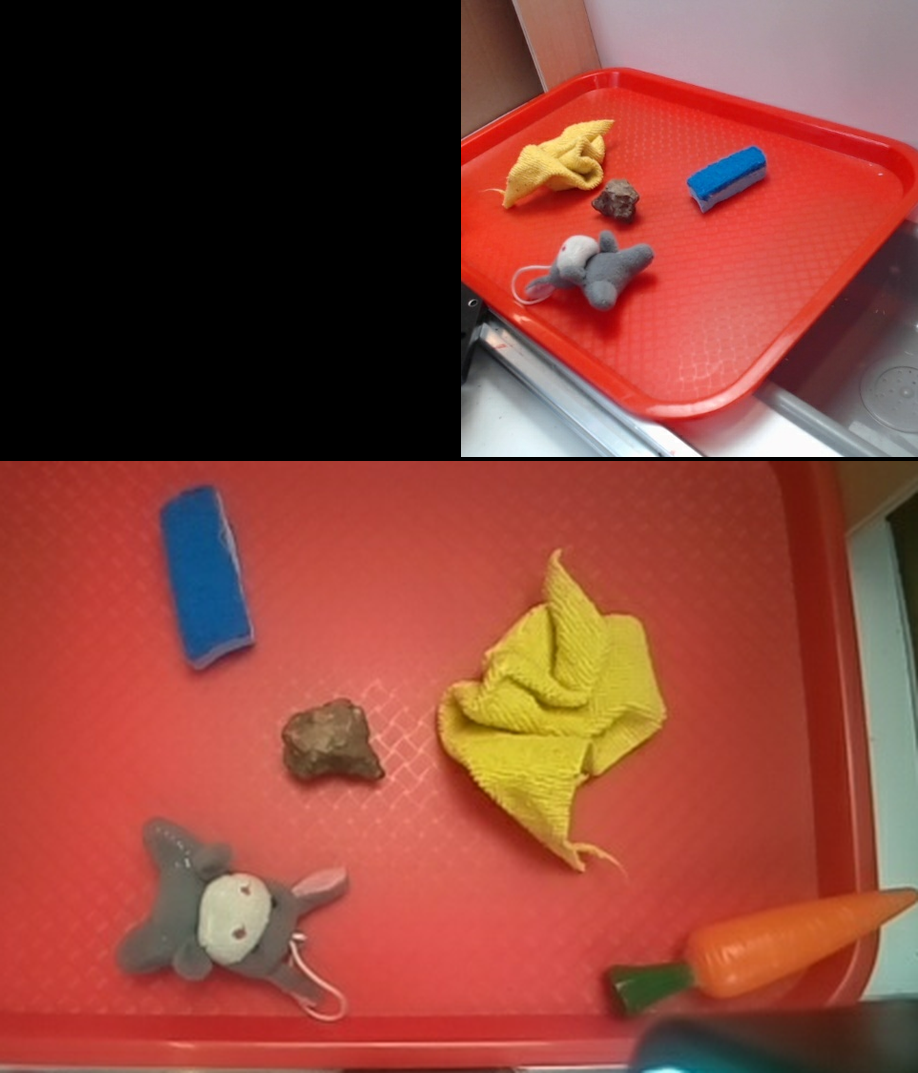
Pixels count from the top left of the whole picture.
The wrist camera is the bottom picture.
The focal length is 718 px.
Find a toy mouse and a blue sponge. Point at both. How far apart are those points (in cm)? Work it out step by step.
Toy mouse: pixel (224, 917), depth ≈ 27.9 cm
Blue sponge: pixel (207, 575), depth ≈ 31.0 cm
Difference across the image ≈ 14.8 cm
Depth difference = 31.0 - 27.9 = 3.1 cm
Distance = sqrt(difference across the image^2 + depth difference^2) = sqrt(14.8^2 + 3.1^2) = 15.1 cm
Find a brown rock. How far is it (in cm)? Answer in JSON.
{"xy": [332, 743], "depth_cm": 29.6}
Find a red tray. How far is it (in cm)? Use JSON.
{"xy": [362, 1025], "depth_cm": 29.5}
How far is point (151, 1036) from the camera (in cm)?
28.6
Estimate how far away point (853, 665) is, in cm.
30.5
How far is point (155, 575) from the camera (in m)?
0.316
